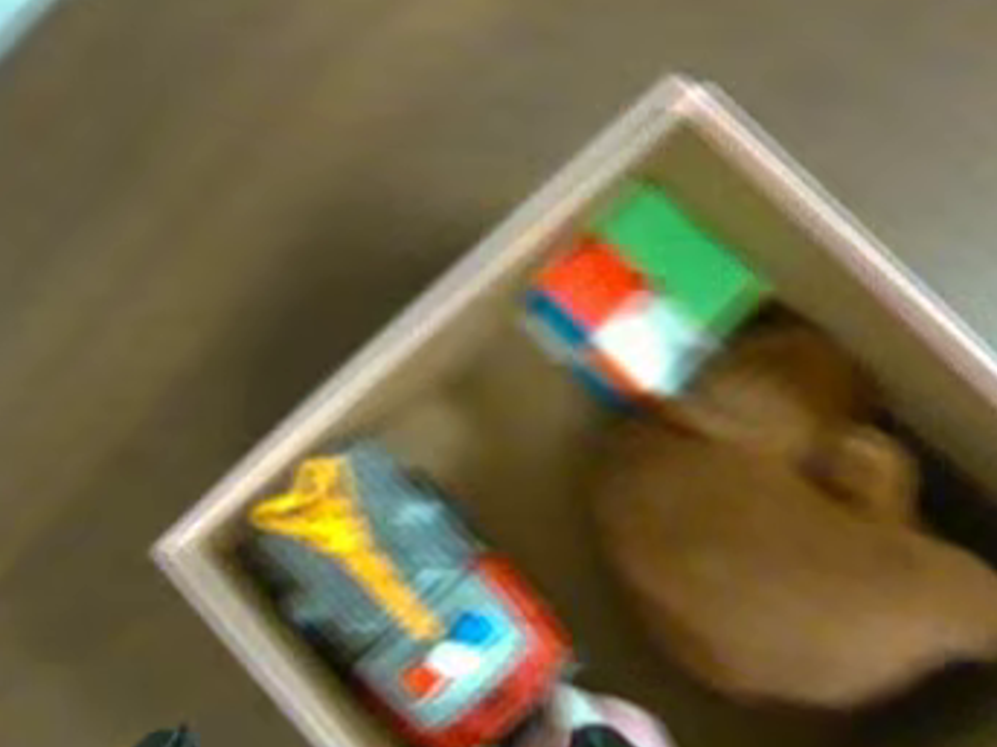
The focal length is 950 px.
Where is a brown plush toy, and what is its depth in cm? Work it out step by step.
Pixel: (809, 603)
Endpoints: (685, 398), (891, 694)
Apparent size = sqrt((891 - 685)**2 + (694 - 398)**2) = 361 px
Actual size ~ 9.8 cm
Depth = focal length * actual size / apparent size = 950 * 9.8 / 361 = 25.8 cm
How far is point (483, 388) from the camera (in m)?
0.341
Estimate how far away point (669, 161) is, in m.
0.269
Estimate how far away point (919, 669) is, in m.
0.254
